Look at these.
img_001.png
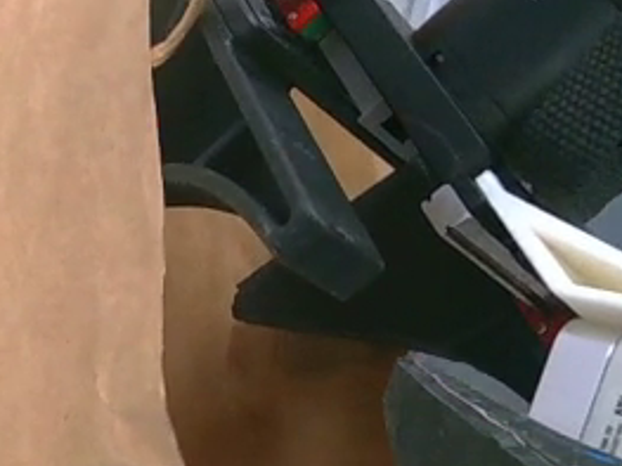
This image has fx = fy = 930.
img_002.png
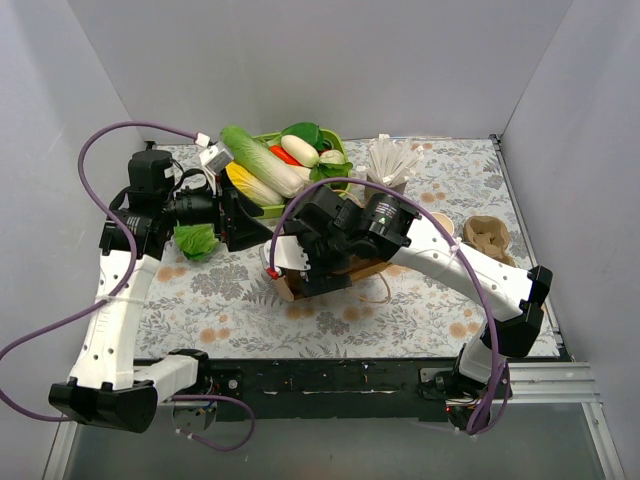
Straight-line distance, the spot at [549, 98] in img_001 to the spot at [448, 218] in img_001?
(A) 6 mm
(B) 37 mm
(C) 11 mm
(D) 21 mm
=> B
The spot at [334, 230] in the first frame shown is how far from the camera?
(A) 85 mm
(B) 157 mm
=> B
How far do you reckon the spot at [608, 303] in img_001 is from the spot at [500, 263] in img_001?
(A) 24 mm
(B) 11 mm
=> A
